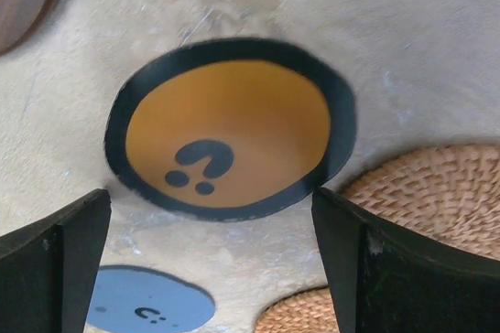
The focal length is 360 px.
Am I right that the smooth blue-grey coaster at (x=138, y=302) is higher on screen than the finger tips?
No
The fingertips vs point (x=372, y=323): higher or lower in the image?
Higher
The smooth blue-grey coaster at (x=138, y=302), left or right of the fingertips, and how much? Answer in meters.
Left by 0.042 meters
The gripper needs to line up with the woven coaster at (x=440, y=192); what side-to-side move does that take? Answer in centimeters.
Right by 9.2 centimeters
